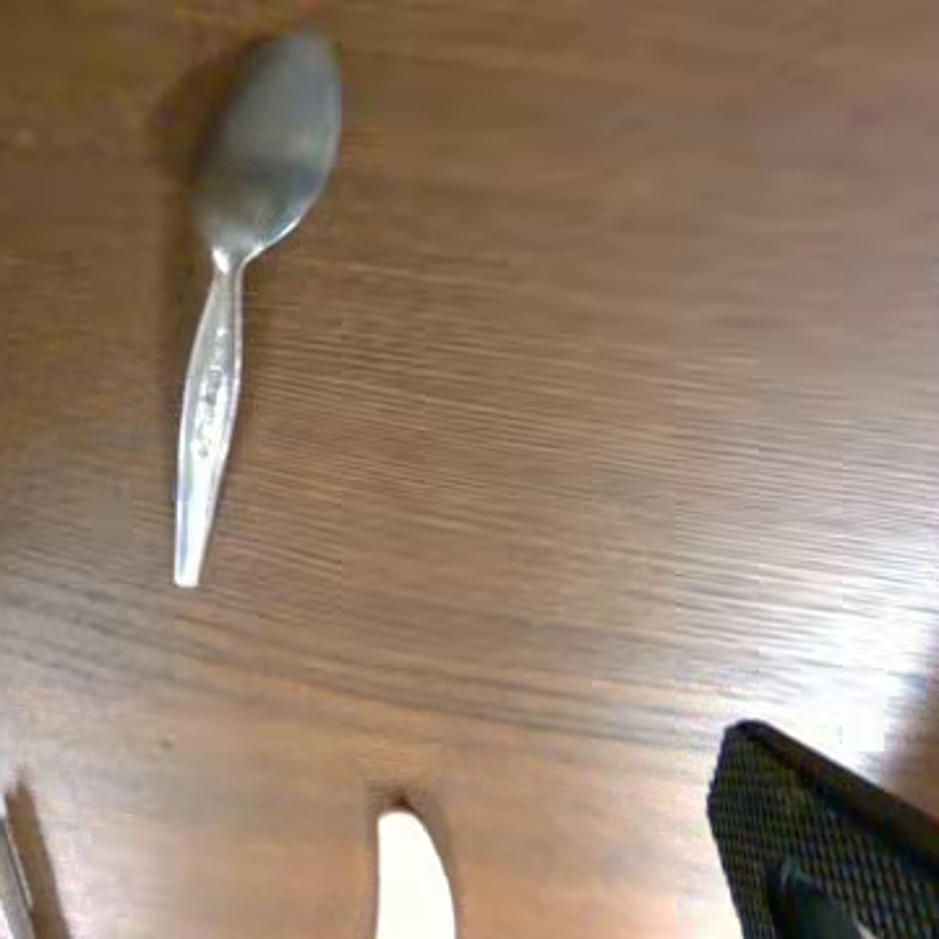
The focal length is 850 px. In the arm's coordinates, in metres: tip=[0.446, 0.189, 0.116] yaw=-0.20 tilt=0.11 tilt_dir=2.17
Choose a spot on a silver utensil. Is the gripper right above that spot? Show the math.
Silver utensil: pixel (269, 155)
Going straight down, the gripper lands at: (380, 430)
Offset right in the picture ≈ -0.024 m
Offset up in the picture ≈ 0.062 m
Picture right, in the arm's axes = (cos(yaw), sin(yaw)) = (cos(-0.20), sin(-0.20)) = (0.980, -0.199)
Picture up, in the arm's axes = (-sin(yaw), cos(yaw)) = (0.199, 0.980)
Move = offset right × picture right + offset up × picture up = -0.024 × (0.980, -0.199) + 0.062 × (0.199, 0.980) = (-0.011, 0.066) m
New position = tip + move = (0.446, 0.189) + (-0.011, 0.066) = (0.435, 0.255) m
Distance to move = √((-0.011)² + 0.066²) = 0.067 m
Lined up (within 0.02 m)? 0.067 ≥ 0.02, so no
